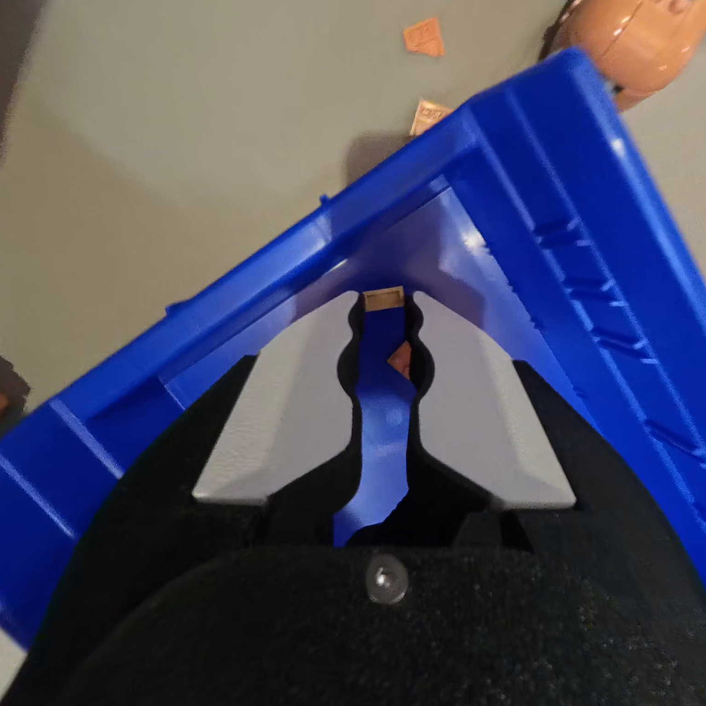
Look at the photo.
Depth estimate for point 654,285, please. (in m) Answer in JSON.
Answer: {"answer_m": 0.09}
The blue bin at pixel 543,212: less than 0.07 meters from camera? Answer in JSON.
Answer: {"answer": false}
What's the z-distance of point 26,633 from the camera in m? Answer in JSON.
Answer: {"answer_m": 0.13}
